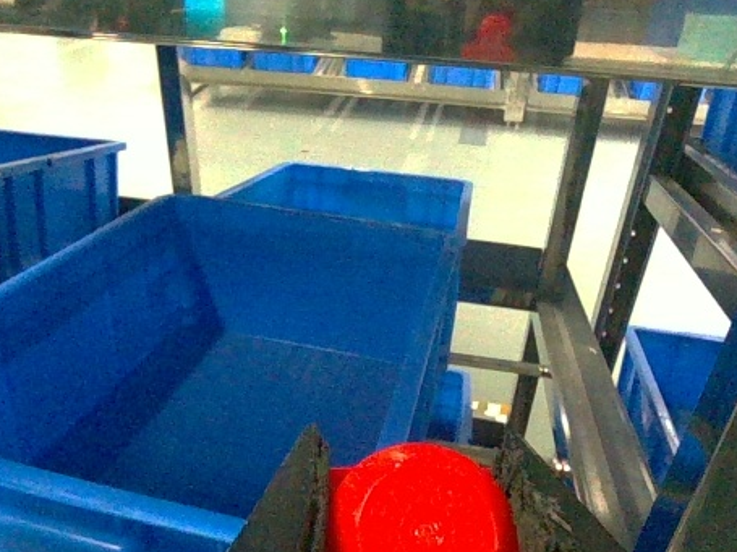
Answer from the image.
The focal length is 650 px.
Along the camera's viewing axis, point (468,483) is 3.3 in out.
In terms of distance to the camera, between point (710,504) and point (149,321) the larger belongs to point (149,321).
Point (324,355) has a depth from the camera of 29.0 in.
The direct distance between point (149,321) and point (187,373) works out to 2.8 in.
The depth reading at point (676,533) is 14.3 in.
